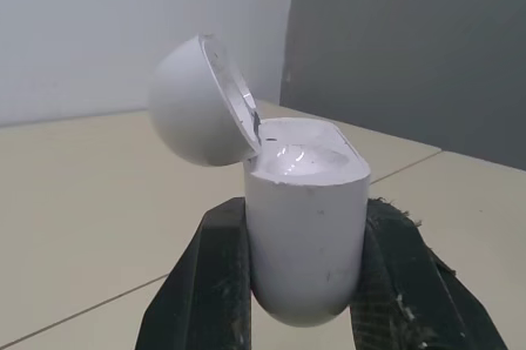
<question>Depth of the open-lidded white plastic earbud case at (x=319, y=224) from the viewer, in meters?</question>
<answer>0.07 m.</answer>
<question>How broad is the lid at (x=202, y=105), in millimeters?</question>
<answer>17 mm.</answer>
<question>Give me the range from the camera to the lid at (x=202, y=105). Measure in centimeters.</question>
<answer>7 cm.</answer>
